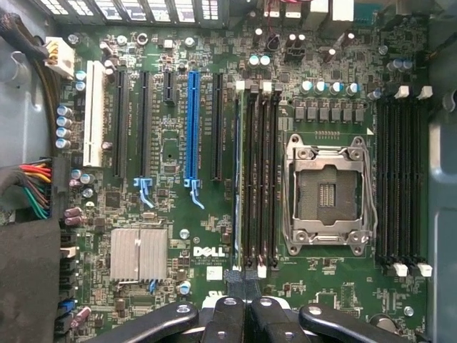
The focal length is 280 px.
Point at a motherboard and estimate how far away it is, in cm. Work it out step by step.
Position in the image: (238, 143)
Edge pixels: (72, 180), (426, 178)
Span in pixels = √((426 − 72)² + (180 − 178)²) = 354 px
Actual span ≈ 30.4 cm
Distance = focal length × actual span / span in pixels = 280 × 30.4 / 354 = 24.0 cm
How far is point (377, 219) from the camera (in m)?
0.24
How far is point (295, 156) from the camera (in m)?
0.24
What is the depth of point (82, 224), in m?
0.24
